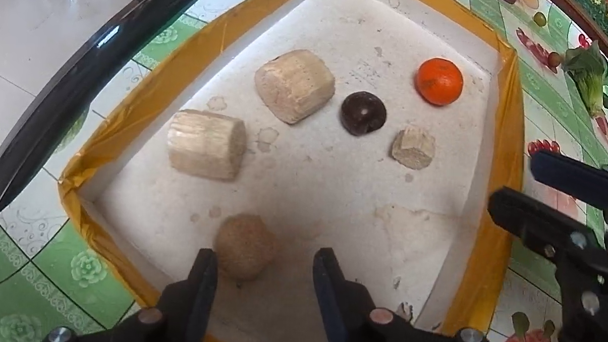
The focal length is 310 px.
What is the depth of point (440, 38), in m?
0.230
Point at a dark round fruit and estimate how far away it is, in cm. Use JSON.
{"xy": [363, 114], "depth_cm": 16.7}
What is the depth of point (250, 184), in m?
0.162
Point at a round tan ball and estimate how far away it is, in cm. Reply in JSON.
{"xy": [246, 246], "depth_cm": 13.1}
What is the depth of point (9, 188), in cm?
14.0
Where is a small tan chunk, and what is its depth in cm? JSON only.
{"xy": [413, 148], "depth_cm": 15.9}
